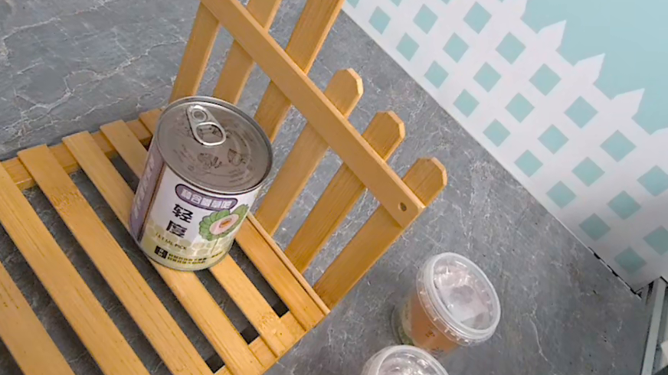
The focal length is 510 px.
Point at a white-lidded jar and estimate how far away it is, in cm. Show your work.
Pixel: (446, 314)
Endpoints: (414, 287), (492, 334)
Span in the image = sqrt((492 - 414)^2 + (334 - 287)^2) = 91 px
Actual span: about 6.6 cm
Distance from the camera = focal length * actual span / span in the image = 510 * 6.6 / 91 = 37.0 cm
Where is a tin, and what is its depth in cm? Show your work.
Pixel: (211, 155)
Endpoints: (157, 261), (234, 107)
Span in the image = sqrt((234 - 157)^2 + (261 - 107)^2) = 172 px
Actual span: about 10.8 cm
Distance from the camera = focal length * actual span / span in the image = 510 * 10.8 / 172 = 32.0 cm
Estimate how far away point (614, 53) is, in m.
0.623
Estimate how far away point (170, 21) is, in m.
0.542
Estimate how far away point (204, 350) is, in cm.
34.0
